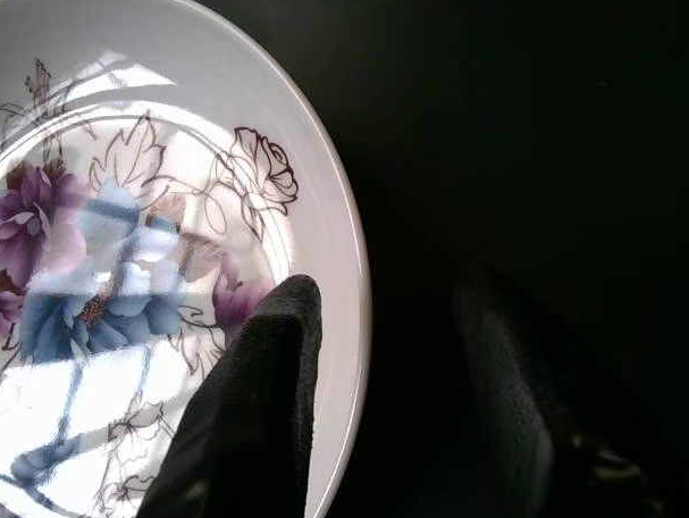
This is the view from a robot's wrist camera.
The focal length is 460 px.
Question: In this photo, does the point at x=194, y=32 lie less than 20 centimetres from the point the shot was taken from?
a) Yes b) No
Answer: a) Yes

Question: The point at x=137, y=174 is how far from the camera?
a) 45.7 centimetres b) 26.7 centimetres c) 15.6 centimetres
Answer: c) 15.6 centimetres

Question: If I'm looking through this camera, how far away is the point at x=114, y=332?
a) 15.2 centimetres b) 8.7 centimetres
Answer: a) 15.2 centimetres

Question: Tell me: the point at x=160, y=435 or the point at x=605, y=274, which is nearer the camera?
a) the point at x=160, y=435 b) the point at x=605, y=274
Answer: b) the point at x=605, y=274

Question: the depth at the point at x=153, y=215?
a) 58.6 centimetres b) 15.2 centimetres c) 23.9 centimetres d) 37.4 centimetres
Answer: b) 15.2 centimetres

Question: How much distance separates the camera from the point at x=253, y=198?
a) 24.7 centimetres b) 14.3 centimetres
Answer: b) 14.3 centimetres

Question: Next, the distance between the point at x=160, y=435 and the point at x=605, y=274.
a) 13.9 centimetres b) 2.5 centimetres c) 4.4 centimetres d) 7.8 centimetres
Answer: a) 13.9 centimetres

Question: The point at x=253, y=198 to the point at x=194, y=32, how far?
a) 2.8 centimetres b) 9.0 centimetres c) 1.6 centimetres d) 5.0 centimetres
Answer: d) 5.0 centimetres

